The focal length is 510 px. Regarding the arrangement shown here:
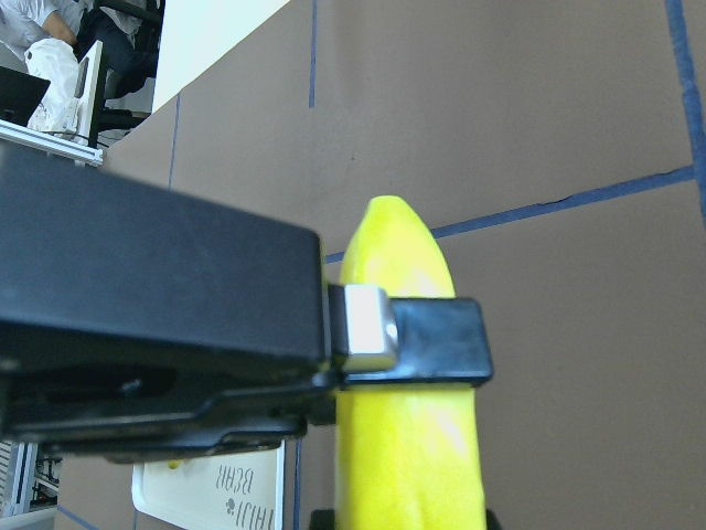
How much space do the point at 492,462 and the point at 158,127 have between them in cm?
90.4

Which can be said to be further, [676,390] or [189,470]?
[189,470]

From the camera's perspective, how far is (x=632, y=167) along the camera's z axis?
1.172 feet

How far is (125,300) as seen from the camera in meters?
0.079

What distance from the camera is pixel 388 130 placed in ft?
1.770

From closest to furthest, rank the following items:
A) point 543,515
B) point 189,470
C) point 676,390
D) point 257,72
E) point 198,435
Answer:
point 198,435 < point 676,390 < point 543,515 < point 189,470 < point 257,72

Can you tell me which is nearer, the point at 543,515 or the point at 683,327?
the point at 683,327

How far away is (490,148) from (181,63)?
0.964 meters

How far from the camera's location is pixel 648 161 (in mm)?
351

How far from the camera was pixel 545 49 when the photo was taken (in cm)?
42.3

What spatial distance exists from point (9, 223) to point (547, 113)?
41.1cm

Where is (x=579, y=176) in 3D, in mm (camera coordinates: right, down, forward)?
(169, -66, 383)

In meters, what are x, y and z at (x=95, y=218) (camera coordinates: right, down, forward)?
(-0.042, -0.007, 0.082)

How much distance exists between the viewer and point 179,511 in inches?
27.62

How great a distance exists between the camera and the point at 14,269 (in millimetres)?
73

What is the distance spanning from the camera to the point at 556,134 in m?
0.402

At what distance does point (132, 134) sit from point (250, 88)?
1.571 ft

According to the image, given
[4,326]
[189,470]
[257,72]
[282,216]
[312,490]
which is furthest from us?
[257,72]

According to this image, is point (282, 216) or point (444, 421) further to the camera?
point (282, 216)

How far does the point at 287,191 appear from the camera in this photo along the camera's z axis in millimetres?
655

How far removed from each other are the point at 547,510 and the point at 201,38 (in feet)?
3.610

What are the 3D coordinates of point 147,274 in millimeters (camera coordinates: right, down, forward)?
(-34, 2, 83)

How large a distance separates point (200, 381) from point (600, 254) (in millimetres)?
328
